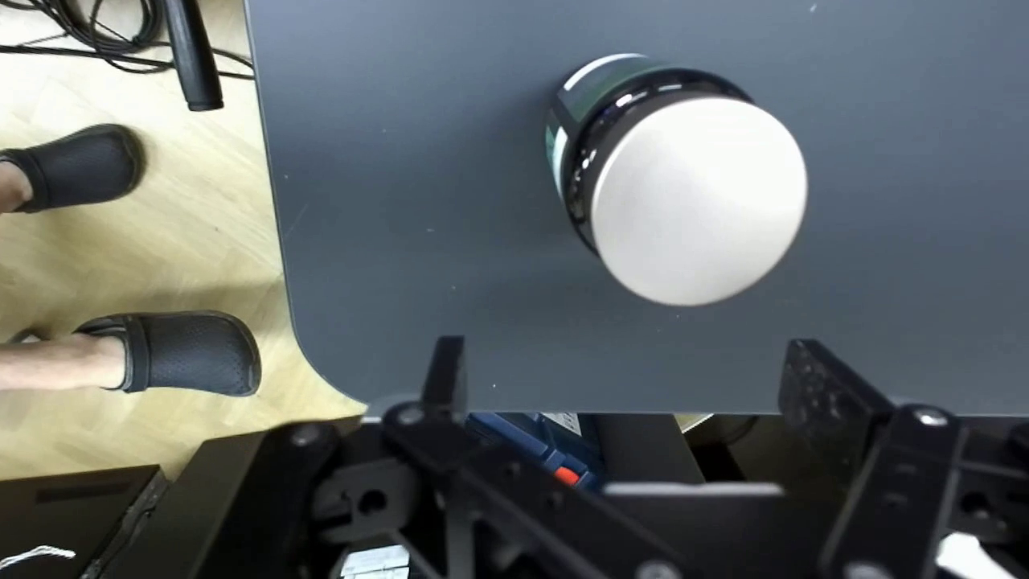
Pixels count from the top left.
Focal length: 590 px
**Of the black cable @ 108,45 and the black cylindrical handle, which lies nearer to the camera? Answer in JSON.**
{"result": "black cylindrical handle"}

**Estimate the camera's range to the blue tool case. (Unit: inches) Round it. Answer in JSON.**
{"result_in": 39}

